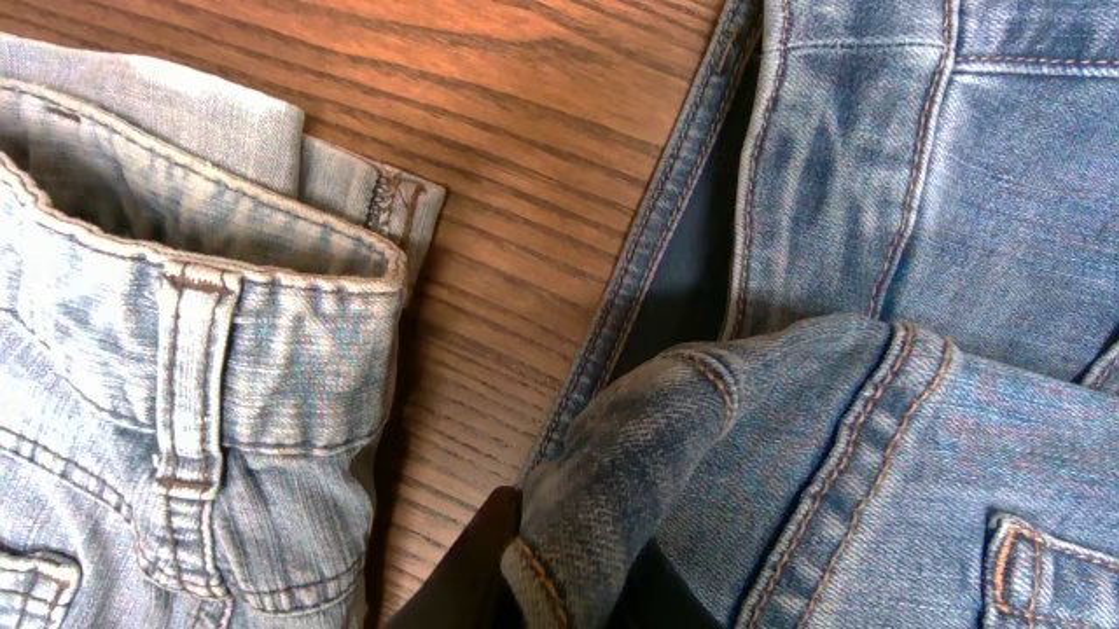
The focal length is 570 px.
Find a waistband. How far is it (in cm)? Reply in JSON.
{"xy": [298, 303], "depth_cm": 11.0}
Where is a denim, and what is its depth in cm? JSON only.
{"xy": [203, 296], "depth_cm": 10.3}
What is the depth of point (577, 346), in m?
0.153
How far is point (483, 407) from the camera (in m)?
0.159
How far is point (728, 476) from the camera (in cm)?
13.0
